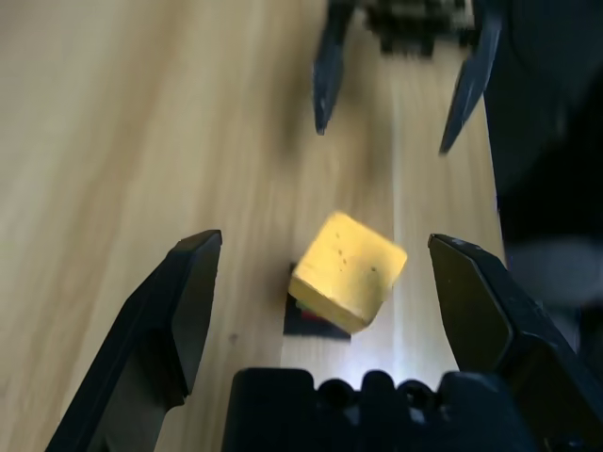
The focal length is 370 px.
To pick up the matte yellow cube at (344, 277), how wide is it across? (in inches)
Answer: 1.5 inches
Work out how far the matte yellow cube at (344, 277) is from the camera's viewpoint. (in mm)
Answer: 155 millimetres
